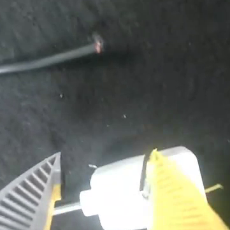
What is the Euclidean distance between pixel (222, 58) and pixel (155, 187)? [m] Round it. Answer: 0.07
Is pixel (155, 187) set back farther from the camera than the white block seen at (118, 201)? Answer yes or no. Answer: No
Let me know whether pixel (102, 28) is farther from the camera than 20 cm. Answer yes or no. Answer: No
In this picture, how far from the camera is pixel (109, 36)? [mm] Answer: 140
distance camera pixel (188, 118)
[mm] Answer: 146
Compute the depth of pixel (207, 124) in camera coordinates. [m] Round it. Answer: 0.15
